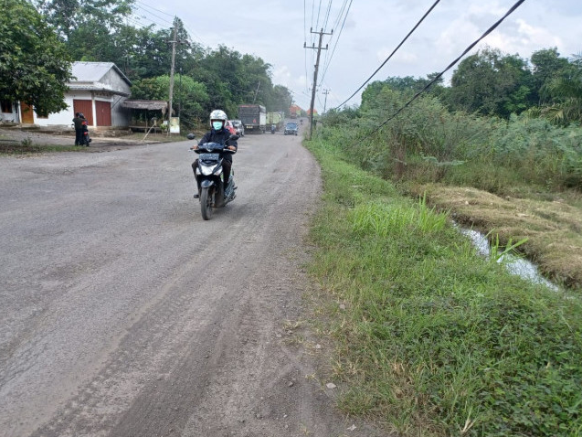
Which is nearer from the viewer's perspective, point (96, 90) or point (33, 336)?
point (33, 336)

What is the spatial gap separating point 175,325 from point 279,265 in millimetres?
1867

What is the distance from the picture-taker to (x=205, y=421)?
2.46 m

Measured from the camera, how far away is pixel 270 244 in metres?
6.02

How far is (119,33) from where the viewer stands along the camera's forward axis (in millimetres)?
44254

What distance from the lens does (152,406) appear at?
255 cm

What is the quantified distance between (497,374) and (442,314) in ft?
2.44

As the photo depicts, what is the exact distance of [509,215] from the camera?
9.07 metres

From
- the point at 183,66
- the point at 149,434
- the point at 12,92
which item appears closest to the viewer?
the point at 149,434

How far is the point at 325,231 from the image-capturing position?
21.3 ft

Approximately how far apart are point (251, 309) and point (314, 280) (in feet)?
3.24

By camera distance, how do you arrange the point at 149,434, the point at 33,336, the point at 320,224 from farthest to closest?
the point at 320,224 → the point at 33,336 → the point at 149,434

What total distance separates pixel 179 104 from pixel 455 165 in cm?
2799

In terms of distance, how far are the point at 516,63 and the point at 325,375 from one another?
49962 millimetres

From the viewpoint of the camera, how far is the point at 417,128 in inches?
547

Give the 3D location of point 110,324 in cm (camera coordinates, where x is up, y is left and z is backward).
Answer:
(-84, 144, -343)

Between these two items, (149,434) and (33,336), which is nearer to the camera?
(149,434)

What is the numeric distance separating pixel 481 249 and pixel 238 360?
5.29 meters

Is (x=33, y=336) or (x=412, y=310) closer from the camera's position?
(x=33, y=336)

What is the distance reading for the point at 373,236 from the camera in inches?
241

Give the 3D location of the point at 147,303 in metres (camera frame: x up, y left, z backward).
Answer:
(-0.76, 1.28, -3.85)

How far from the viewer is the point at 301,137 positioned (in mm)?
50465

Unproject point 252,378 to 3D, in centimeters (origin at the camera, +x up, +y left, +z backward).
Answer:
(-107, 26, -292)
